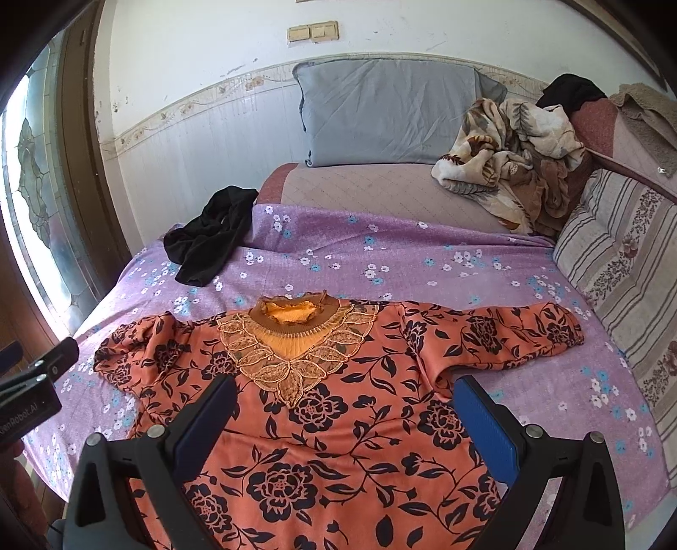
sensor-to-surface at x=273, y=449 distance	25 cm.
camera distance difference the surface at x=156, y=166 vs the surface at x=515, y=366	49 cm.
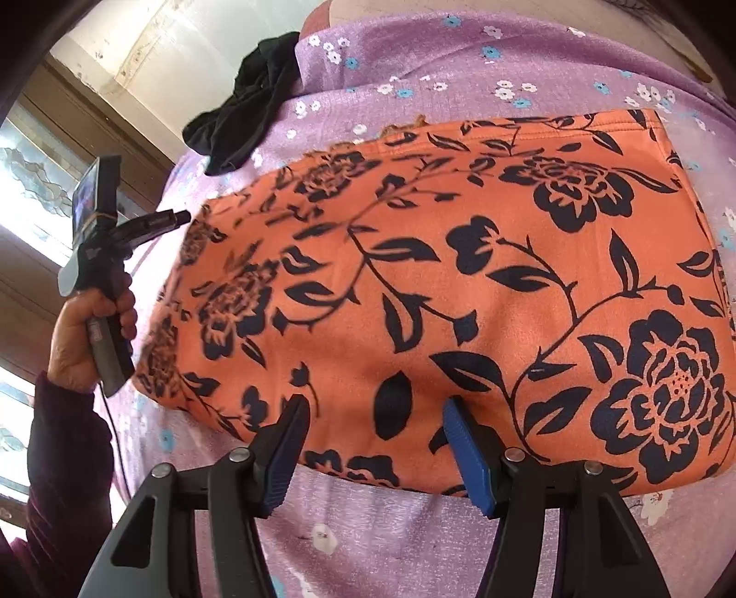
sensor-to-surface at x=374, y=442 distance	12 cm.
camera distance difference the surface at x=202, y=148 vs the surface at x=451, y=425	30 cm.
